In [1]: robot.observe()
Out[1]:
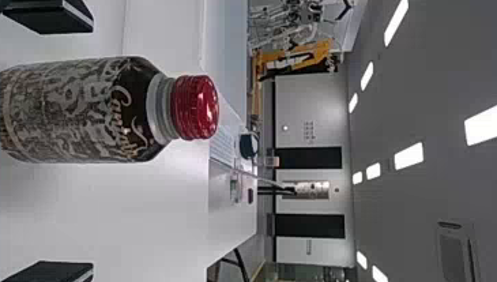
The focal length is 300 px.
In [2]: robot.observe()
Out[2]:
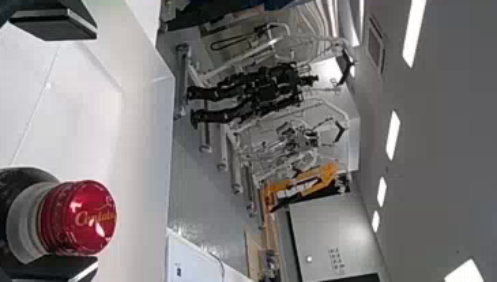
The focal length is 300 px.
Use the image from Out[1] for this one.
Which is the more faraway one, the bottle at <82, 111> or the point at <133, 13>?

The point at <133, 13>.

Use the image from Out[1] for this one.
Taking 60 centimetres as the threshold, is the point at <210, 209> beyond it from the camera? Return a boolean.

True

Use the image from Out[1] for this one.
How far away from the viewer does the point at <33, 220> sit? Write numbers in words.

Twenty centimetres.

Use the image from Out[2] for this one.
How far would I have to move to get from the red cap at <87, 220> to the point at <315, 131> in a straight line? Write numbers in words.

Three hundred eighty-seven centimetres.

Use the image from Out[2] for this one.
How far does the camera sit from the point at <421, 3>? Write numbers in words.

Three hundred forty-nine centimetres.

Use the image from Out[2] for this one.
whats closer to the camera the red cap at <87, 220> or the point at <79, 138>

The red cap at <87, 220>.

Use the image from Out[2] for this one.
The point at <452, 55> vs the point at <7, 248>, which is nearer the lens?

The point at <7, 248>.

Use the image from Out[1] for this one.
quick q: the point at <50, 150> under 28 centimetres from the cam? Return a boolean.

True

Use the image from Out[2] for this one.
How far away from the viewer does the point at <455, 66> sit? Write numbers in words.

Three hundred twenty centimetres.

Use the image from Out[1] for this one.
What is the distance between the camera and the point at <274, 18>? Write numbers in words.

Four hundred twenty-two centimetres.

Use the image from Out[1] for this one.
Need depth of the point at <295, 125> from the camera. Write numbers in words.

Seven hundred eighty-five centimetres.

